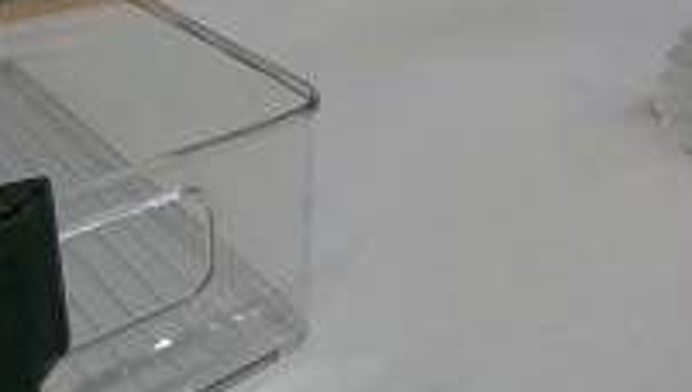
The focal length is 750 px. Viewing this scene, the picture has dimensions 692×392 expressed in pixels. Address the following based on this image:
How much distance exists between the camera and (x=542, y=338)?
0.226 m

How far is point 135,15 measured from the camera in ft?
0.791

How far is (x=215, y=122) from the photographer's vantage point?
0.222 m

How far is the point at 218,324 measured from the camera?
19.2 cm

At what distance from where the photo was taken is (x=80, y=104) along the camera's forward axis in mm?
317

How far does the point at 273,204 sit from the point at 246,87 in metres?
0.036

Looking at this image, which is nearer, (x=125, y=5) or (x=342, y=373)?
(x=342, y=373)

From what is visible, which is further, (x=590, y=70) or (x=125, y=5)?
(x=590, y=70)

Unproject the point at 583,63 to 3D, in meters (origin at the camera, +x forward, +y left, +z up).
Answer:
(0.407, -0.131, 0.073)

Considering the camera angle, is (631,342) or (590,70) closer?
(631,342)

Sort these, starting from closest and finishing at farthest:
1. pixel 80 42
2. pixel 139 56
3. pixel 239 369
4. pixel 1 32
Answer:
1. pixel 239 369
2. pixel 139 56
3. pixel 80 42
4. pixel 1 32

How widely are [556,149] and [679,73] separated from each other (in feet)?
0.237

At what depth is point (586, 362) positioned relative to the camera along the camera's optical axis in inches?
8.60

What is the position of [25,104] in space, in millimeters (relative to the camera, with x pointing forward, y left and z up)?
(341, 145, 41)

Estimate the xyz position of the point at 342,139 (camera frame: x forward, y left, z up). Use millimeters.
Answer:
(325, 1, 25)

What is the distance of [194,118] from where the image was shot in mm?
232

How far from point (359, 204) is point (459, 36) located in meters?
0.192

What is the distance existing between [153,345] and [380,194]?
130 mm

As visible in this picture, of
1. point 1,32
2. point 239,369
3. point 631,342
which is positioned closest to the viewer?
point 239,369

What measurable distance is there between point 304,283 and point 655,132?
214mm

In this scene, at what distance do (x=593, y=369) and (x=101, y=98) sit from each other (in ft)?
0.671

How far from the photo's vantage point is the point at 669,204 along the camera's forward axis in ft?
0.955

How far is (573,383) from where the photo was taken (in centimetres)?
21.1
